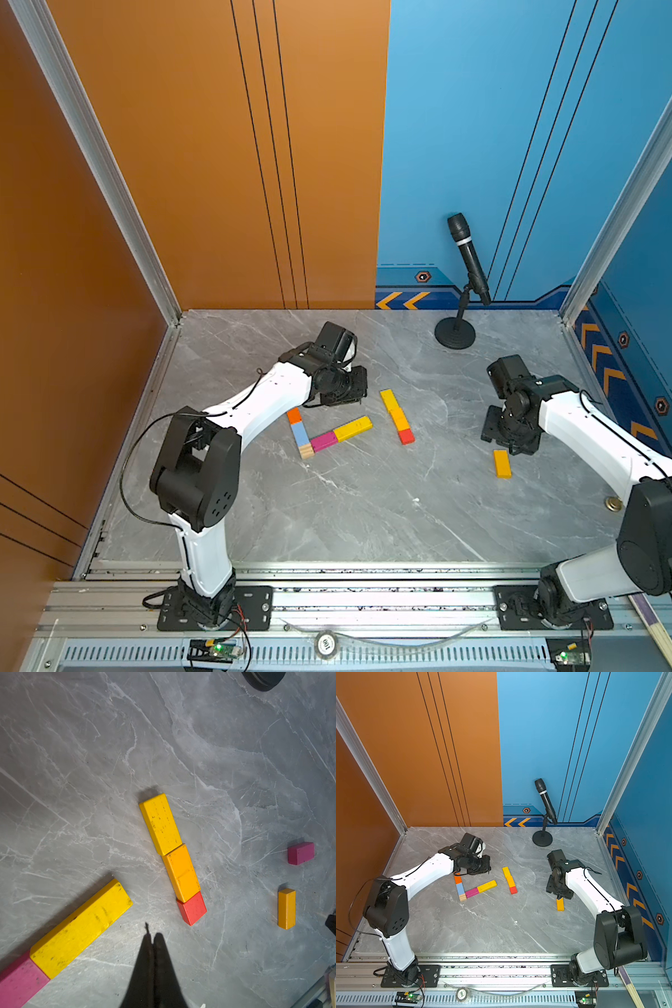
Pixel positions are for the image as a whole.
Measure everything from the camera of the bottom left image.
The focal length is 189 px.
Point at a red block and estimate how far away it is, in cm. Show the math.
Location: (192, 907)
Edges: (181, 914), (205, 905)
Size in the image = sqrt((205 - 181)**2 + (914 - 905)**2) = 26 px
Real size ~ 3.3 cm
Depth = focal length * real size / size in the image = 189 * 3.3 / 26 = 24.0 cm
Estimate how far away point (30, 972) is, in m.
0.156
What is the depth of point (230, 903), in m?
0.283
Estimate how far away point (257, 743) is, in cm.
29.7
